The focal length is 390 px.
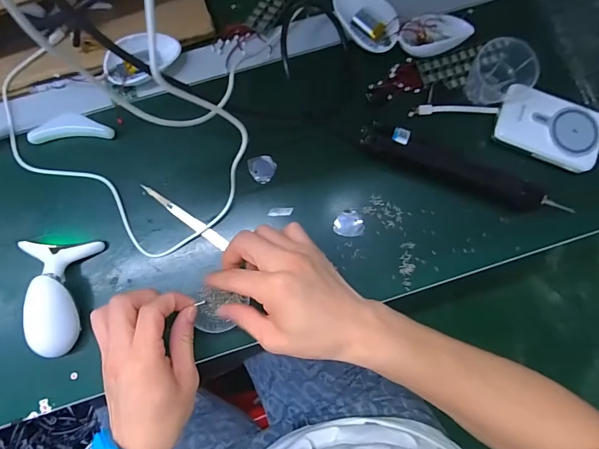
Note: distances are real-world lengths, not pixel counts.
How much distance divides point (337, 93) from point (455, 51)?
0.472ft

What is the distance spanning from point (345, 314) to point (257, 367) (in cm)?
32.7

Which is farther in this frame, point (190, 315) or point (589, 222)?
point (589, 222)

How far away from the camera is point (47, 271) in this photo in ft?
1.20

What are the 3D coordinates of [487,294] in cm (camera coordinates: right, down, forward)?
(61.5, 23.4, 137.5)

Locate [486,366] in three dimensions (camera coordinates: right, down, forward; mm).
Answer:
(149, 116, 333)

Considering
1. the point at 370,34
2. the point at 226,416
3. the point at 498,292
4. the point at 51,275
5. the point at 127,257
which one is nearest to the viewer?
the point at 51,275

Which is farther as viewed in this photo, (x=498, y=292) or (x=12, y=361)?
(x=498, y=292)

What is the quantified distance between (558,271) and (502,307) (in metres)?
0.20

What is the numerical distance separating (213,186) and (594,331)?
1.29m

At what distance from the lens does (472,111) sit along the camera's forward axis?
1.573 feet

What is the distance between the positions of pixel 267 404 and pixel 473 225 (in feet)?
1.24

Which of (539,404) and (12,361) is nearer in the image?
(539,404)

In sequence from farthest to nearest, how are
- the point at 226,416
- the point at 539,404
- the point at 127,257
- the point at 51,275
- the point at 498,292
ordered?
the point at 498,292 → the point at 226,416 → the point at 127,257 → the point at 51,275 → the point at 539,404

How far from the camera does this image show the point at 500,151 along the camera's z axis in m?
0.48

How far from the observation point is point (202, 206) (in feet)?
1.38

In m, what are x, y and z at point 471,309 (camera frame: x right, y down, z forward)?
(0.575, 0.290, 1.395)

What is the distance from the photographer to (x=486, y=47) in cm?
49.4

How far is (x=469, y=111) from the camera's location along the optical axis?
0.48 meters

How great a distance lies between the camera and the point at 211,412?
1.869ft

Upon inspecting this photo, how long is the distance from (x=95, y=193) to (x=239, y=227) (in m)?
0.16

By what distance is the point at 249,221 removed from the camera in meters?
0.43

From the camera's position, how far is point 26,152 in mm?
403
